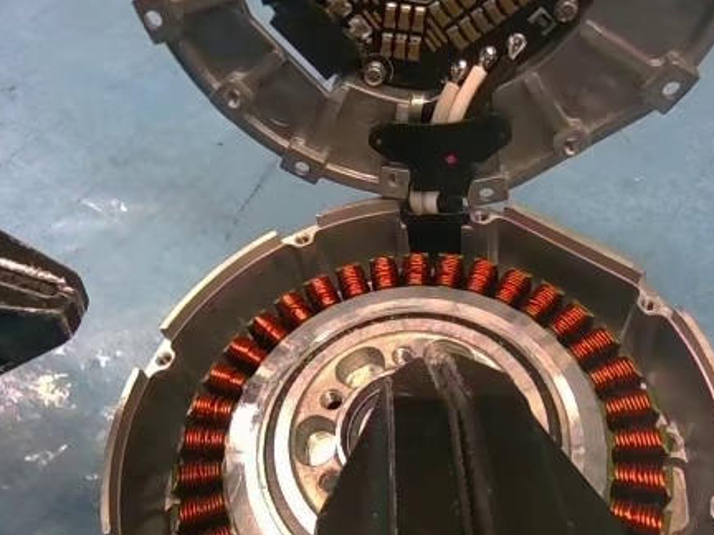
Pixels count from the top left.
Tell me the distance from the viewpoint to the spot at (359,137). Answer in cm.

Somewhere near 12.3 centimetres.

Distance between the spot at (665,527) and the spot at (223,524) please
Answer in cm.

Roughly 7.0 centimetres.

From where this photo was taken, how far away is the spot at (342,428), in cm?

Depth: 10.4 centimetres.

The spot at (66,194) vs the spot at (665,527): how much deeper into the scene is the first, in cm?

The spot at (66,194) sits 10.9 centimetres further back.

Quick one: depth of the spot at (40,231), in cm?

Depth: 19.6 centimetres.

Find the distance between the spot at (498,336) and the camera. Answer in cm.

Close to 11.4 centimetres.

